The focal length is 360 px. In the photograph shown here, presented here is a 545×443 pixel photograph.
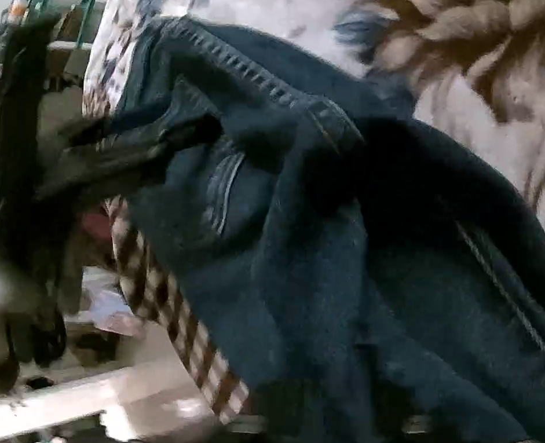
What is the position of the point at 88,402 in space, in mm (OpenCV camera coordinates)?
(-1739, 1528, 2582)

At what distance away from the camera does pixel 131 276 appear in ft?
1.363

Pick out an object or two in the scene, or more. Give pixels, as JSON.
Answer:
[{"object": "wire rack", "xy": [60, 3]}, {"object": "jeans", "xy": [332, 246]}]

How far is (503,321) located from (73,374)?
3539 mm

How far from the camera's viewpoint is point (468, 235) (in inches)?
5.29

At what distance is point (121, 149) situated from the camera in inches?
7.88

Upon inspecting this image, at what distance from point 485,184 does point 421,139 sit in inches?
1.32

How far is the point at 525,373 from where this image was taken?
0.105m

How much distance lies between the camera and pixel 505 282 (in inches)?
4.76

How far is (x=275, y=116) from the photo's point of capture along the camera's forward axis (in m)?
0.193

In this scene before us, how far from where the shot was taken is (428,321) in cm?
13.6

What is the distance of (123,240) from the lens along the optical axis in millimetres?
416

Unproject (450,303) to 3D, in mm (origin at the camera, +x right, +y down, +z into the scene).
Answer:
(75, 34, 134)
